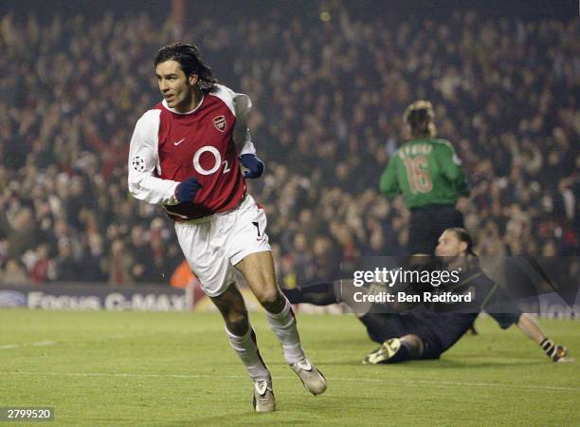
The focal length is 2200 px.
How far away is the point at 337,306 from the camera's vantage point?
34.1m

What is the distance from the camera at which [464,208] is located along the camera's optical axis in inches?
1394

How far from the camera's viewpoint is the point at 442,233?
77.3 ft

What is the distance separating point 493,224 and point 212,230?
842 inches

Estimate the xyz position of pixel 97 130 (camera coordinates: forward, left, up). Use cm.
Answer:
(4431, 388, 167)

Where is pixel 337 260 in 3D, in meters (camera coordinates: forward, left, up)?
(35.00, -0.76, -0.75)

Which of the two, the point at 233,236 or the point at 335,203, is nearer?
the point at 233,236

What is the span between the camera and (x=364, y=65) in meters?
44.3

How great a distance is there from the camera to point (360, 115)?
42062 millimetres

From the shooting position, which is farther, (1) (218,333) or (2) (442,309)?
(1) (218,333)

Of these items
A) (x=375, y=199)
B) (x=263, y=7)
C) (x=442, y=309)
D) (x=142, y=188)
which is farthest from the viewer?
(x=263, y=7)

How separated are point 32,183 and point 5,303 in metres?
4.89

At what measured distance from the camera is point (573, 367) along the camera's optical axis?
18.8 meters

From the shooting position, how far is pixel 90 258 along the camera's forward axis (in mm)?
37969

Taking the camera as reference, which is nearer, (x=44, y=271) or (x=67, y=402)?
(x=67, y=402)

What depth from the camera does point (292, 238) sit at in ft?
120

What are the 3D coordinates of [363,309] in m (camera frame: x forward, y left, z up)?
(20.41, -0.68, -0.89)

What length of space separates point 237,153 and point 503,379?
13.7ft

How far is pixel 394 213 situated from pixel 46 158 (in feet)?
30.2

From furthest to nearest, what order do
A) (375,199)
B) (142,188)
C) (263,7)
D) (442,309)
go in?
(263,7) > (375,199) > (442,309) > (142,188)

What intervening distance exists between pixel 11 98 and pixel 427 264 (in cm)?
2360

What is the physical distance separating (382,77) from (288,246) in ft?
25.7

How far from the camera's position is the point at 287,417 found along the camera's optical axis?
12.6 metres
